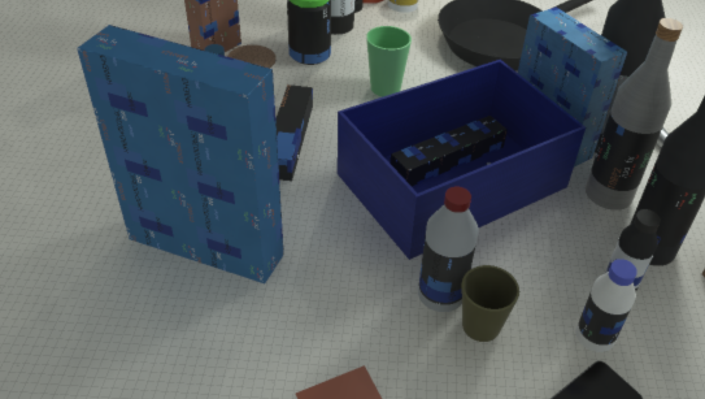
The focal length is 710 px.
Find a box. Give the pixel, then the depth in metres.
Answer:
(448, 150), 1.072 metres

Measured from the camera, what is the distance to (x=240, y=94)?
72.7 cm

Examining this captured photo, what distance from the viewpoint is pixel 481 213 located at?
99.0 cm

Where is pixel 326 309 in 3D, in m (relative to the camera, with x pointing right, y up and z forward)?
(-0.032, -0.139, 0.905)

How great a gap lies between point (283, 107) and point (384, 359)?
0.465 meters

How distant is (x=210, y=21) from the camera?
1252mm

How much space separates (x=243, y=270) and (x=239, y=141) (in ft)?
0.727

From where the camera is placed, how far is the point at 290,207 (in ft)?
3.395

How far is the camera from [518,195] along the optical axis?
1015 millimetres

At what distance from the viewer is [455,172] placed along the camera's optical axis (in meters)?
1.093

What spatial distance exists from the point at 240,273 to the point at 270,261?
0.043 meters

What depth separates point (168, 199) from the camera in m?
0.892

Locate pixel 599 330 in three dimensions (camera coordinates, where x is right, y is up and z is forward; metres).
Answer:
(0.299, -0.160, 0.835)

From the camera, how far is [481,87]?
44.49 inches

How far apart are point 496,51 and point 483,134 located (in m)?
0.319
